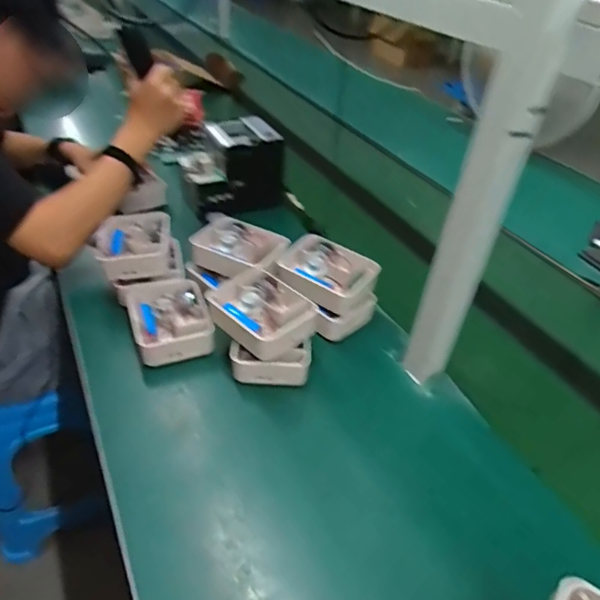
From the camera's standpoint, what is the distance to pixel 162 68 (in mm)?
818

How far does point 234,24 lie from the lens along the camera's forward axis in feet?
6.481

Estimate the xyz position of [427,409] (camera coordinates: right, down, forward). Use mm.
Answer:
(168, 145, 645)

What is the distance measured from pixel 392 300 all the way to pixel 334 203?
0.253 metres

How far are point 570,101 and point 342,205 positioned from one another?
0.828 metres

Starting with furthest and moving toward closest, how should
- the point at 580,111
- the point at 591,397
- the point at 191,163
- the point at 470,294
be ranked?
the point at 580,111 → the point at 191,163 → the point at 591,397 → the point at 470,294

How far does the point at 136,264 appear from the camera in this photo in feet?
2.361

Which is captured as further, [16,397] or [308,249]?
[16,397]

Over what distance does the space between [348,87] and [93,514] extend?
1108 millimetres

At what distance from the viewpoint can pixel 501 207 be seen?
515 millimetres

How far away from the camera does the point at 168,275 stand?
2.481 feet

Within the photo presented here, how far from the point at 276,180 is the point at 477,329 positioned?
1.621ft

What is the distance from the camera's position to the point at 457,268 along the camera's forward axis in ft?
1.813

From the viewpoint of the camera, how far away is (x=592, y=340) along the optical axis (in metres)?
0.778

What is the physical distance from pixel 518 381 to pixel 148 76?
0.777 m

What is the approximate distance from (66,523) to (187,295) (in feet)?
2.530

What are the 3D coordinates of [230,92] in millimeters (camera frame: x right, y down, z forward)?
(-255, -764, 1805)

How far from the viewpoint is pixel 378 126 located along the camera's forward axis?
1050mm

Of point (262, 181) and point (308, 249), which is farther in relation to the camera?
point (262, 181)

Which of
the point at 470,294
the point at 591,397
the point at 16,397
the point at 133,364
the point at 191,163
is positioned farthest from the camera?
the point at 191,163

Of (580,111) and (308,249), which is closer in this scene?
(308,249)

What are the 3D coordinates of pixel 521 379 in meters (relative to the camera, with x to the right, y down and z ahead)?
(0.349, 0.125, 0.773)

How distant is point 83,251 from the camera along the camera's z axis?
0.759m
